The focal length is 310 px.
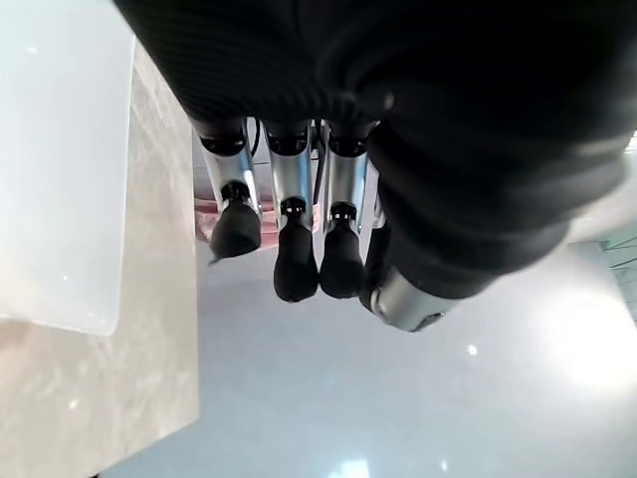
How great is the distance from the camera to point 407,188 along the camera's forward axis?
0.07 m

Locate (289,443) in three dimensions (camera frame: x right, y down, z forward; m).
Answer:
(-0.091, 0.472, 0.789)

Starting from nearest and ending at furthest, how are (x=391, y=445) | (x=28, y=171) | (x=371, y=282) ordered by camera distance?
(x=371, y=282) < (x=28, y=171) < (x=391, y=445)

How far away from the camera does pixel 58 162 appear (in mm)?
198

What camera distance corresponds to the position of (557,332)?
93.5 centimetres

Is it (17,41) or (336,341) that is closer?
(17,41)

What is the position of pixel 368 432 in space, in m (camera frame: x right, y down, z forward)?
(0.113, 0.455, 0.808)

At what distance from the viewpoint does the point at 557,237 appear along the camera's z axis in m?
0.07

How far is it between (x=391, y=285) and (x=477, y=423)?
36.57 inches

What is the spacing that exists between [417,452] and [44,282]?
88.5cm

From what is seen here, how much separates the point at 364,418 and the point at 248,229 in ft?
2.70

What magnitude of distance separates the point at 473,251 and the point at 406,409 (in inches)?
35.12

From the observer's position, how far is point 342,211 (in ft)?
0.48

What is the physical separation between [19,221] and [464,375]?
3.187 feet

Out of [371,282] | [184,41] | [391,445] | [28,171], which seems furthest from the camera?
[391,445]

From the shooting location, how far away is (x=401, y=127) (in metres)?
0.06

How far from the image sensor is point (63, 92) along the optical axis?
21.8cm

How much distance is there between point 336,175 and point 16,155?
0.17m

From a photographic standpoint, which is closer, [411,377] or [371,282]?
[371,282]

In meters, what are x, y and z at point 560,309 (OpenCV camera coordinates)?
(0.728, 0.161, 0.964)

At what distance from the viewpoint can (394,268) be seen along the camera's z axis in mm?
95

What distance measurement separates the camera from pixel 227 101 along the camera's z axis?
8.1cm
